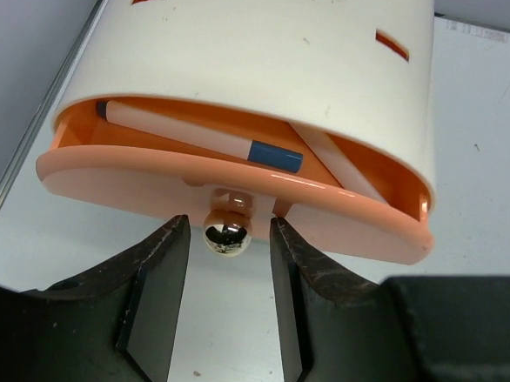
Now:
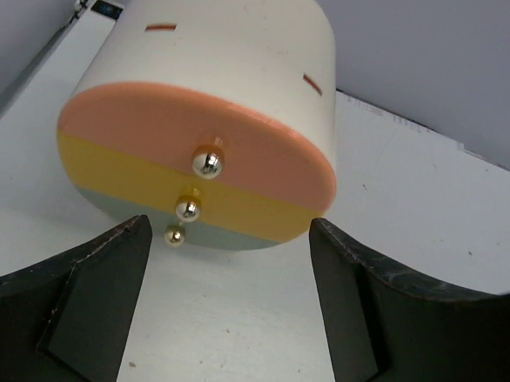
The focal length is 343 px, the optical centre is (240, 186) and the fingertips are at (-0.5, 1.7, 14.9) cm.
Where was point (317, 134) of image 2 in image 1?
[399, 134]
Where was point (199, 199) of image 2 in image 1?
[245, 215]
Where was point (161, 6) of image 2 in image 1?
out of view
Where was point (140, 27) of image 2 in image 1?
[126, 0]
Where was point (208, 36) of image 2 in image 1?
out of view
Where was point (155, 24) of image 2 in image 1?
out of view
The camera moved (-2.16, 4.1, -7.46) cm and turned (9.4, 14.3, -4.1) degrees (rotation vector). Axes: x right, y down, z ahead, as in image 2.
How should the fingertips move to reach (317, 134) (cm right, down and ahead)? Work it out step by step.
Same point in image 1: (399, 134)
Lens distortion: small
Without the rotation = (399, 134) rotated by (-9.4, -14.3, 4.1) degrees = (304, 200)
Disparity in y = 200 - 134 = 66 px
Pixels from centre = 200 - 186 = 14 px
Depth = (focal length * move down - pixels from centre * move ahead) / disparity = (343 * 4.1 - 14 * (-7.46)) / 66 = (1406.3 - (-104.44)) / 66 = 1510.74 / 66 = 22.9 cm
Right of the camera = (x - centre x) * depth / focal length = (317 - 240) * 22.9 / 343 = 5.1 cm
Down from the camera = (y - centre y) * depth / focal length = (134 - 186) * 22.9 / 343 = -3.5 cm
From the fingertips = (right, down, depth) - fingertips = (5.1, -3.5, 22.9) - (-0.5, 1.7, 14.9) = (5.6, -5.2, 8.0) cm
Is that point where the fingertips would close? no
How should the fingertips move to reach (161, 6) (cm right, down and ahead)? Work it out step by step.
Same point in image 1: out of view, so can't triangulate
Depth by eye: about 24.3 cm
Right of the camera: about -5.7 cm
Down from the camera: about -12.9 cm
From the fingertips = (right, down, depth) - fingertips = (-5.7, -12.9, 24.3) - (-0.5, 1.7, 14.9) = (-5.2, -14.6, 9.4) cm
Is that point where the fingertips would close? no
